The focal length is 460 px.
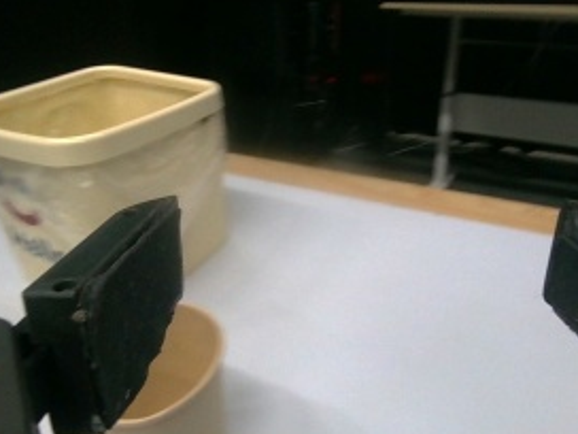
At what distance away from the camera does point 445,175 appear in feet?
5.967

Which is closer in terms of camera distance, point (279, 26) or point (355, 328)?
point (355, 328)

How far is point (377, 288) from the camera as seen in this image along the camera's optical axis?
378 millimetres

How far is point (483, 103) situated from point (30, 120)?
64.95 inches

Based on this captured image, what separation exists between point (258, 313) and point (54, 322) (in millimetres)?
302

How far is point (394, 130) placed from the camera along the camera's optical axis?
2.205 meters

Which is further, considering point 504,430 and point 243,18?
point 243,18

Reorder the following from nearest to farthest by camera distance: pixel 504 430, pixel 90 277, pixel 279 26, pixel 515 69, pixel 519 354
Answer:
pixel 90 277 < pixel 504 430 < pixel 519 354 < pixel 279 26 < pixel 515 69

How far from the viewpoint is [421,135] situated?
216.5cm

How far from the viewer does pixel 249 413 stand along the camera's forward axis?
0.934 feet

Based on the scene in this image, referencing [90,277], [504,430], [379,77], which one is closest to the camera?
[90,277]

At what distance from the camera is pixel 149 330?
0.271 ft

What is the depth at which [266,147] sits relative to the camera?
1.878 metres

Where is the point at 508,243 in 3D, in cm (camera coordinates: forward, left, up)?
(42.0, -20.6, -2.5)

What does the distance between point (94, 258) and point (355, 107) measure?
2171mm

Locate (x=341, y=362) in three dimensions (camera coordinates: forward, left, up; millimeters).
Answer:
(314, -36, -98)

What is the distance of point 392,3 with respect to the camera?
115.8 centimetres

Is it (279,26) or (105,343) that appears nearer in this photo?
(105,343)

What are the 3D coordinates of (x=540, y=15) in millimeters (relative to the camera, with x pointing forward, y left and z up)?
(1053, -606, 483)

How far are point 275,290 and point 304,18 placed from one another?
5.600 ft

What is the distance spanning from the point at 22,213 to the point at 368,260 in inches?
10.89

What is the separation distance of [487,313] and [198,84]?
0.301 metres

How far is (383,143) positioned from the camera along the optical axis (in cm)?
217.6
